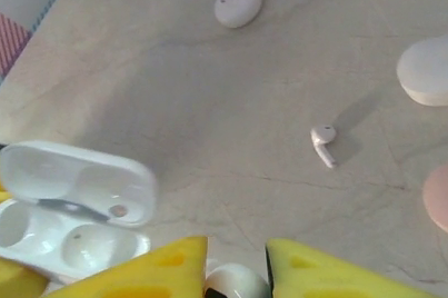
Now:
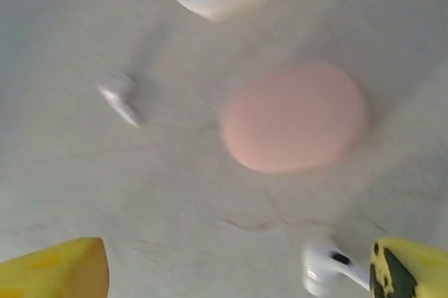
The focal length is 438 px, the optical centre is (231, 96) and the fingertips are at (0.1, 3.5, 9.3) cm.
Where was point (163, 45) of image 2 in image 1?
[371, 114]
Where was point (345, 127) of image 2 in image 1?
out of view
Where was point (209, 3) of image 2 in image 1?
[425, 93]
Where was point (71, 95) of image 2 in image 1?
[277, 130]
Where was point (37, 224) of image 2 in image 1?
[218, 221]
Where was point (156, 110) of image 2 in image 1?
[352, 162]
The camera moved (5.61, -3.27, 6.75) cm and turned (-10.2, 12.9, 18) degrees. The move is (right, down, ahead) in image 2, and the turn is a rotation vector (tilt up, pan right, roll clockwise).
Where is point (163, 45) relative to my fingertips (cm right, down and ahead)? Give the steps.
In image 1: (371, 114)
Lens distortion: small
Without the rotation = (371, 114) rotated by (10.2, -12.9, -18) degrees = (257, 10)
Shift in x = 257 − 163 = 94 px
Pixels from centre = 257 − 231 = 26 px
Depth = (focal length × move right − pixels from centre × move ahead) ÷ shift = (438 × 5.61 − 26 × 6.75) ÷ 94 = (2457.18 − 175.5) ÷ 94 = 2281.68 ÷ 94 = 24.3 cm
Right of the camera = (x − centre x) × depth ÷ focal length = (163 − 231) × 24.3 ÷ 438 = -3.8 cm
Down from the camera = (y − centre y) × depth ÷ focal length = (45 − 96) × 24.3 ÷ 438 = -2.8 cm
Offset = (right, down, depth) − fingertips = (-3.8, -2.8, 24.3) − (0.1, 3.5, 9.3) = (-3.9, -6.3, 15.0) cm
Between the fingers? no
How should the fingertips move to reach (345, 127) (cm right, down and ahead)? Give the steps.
In image 1: out of view, so can't triangulate
Estimated depth ≈ 16.1 cm
Right of the camera = (x − centre x) × depth ÷ focal length = (345 − 231) × 16.1 ÷ 438 = 4.2 cm
Down from the camera = (y − centre y) × depth ÷ focal length = (127 − 96) × 16.1 ÷ 438 = 1.1 cm
Offset = (right, down, depth) − fingertips = (4.2, 1.1, 16.1) − (0.1, 3.5, 9.3) = (4.1, -2.4, 6.8) cm
Between the fingers? no
